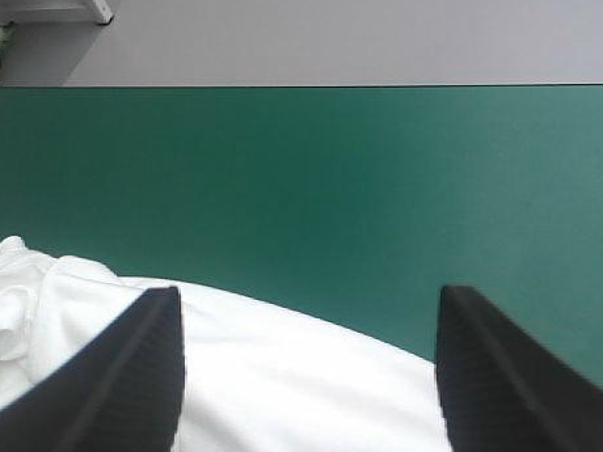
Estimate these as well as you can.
### Please determine how far apart the white T-shirt seen at x=273, y=401 and the spot at pixel x=70, y=173 are. [inches]
15.0 inches

### camera to the white T-shirt seen at x=273, y=401 distance pls
[inches]
18.6 inches

### What's the range from the camera to the desk seen at x=405, y=180, in inches?
22.7 inches

### Of the spot at pixel x=472, y=232 and the spot at pixel x=458, y=353, is the latter farther from the camera?
No

### From the camera, how far is the spot at pixel x=262, y=157, in inches?
25.4 inches

### Looking at this photo, would you say the spot at pixel x=41, y=321 is nearer to the camera than the spot at pixel x=333, y=37?
Yes

### distance camera the spot at pixel x=344, y=296
[inches]
20.5 inches

### Distance of the spot at pixel x=70, y=173 from camera < 13 inches?
No

